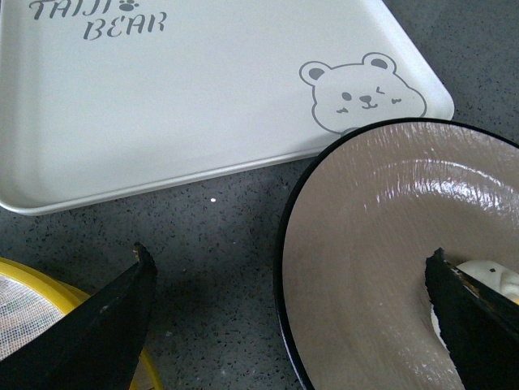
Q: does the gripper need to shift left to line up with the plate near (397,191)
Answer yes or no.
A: no
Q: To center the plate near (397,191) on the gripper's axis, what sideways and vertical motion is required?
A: 8.5 cm right, 3.4 cm down
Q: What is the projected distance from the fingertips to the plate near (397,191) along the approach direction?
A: 11.3 cm
